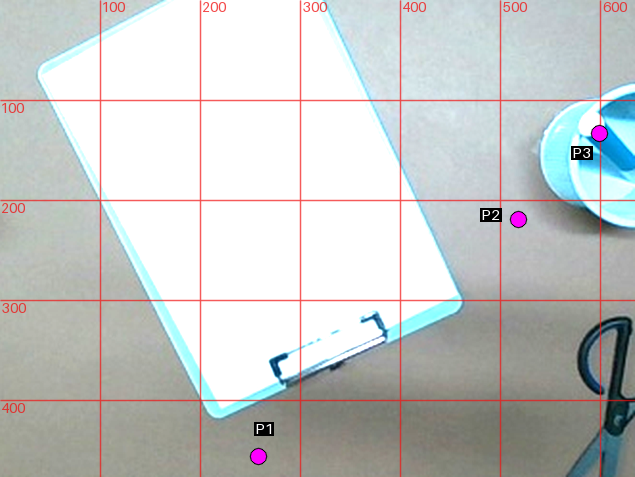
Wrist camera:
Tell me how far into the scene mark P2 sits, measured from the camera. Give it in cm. 56.3
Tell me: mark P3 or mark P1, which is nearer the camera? mark P3
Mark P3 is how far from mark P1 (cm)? 35.9
